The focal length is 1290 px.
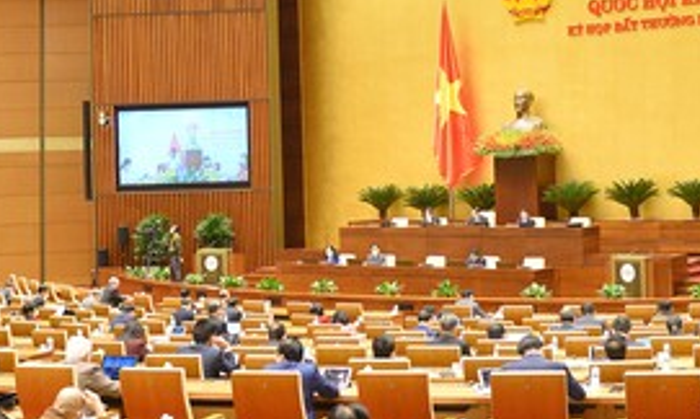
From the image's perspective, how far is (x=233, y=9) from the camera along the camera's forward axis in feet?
76.5

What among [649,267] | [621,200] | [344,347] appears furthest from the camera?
[621,200]

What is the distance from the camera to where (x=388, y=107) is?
944 inches

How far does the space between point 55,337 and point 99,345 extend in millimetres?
1235

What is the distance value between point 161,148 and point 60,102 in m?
4.07

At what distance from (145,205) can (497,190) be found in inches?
258

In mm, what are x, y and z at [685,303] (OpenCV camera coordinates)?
(4160, 1166, 15926)

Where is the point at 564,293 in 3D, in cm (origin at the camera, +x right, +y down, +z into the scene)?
(304, 118, 1826)

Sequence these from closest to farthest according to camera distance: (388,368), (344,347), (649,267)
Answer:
1. (388,368)
2. (344,347)
3. (649,267)

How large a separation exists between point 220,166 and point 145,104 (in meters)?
1.78

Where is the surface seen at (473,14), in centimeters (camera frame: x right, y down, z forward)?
(222, -349, 2289)

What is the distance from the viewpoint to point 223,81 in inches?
920

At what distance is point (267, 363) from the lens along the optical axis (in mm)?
8862

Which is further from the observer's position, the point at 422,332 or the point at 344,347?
the point at 422,332

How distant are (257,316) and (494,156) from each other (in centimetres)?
793

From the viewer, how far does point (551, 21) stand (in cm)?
2208

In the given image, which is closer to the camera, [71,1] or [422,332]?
[422,332]

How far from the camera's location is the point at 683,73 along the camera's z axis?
67.8 feet

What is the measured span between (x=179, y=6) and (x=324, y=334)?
1325cm

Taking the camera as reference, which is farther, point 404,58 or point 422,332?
point 404,58

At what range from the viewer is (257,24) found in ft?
76.2

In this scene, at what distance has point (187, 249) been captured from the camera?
2321cm

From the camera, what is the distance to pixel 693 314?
48.4 feet
